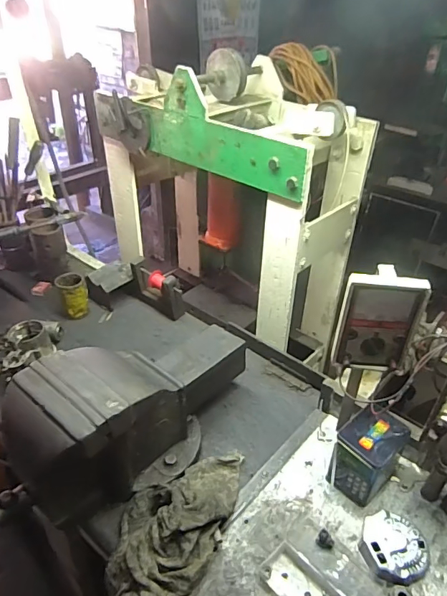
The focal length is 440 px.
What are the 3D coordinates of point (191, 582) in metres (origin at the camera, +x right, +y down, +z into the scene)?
(-0.051, 0.452, 0.666)

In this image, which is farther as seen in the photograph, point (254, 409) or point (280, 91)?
point (280, 91)

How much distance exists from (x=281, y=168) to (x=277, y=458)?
25.72 inches

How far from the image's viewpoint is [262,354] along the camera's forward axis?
116.8 centimetres

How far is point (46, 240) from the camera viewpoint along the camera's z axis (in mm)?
1322

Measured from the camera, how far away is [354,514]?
0.790 m

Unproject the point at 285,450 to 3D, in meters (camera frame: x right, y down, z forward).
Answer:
(0.135, 0.333, 0.928)

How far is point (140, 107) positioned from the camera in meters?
1.270

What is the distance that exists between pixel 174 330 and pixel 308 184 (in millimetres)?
562

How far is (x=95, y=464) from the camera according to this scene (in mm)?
711

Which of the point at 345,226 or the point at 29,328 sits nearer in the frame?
the point at 29,328

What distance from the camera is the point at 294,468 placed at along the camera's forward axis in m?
0.873

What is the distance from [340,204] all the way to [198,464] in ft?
2.762

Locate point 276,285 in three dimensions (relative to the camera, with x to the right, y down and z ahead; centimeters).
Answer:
(14.7, -3.3, 121.9)

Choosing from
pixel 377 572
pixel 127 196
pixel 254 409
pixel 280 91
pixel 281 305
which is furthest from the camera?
pixel 127 196

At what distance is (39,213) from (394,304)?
1209 mm

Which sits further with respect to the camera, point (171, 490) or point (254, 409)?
point (254, 409)

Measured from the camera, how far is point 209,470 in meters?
0.875

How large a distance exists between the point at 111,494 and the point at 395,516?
20.45 inches

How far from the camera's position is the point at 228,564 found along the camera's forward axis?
2.343ft

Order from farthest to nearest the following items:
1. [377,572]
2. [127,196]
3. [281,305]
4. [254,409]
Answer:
[127,196] → [281,305] → [254,409] → [377,572]

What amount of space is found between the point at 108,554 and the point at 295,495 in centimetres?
36.0

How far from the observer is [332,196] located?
1.340 metres
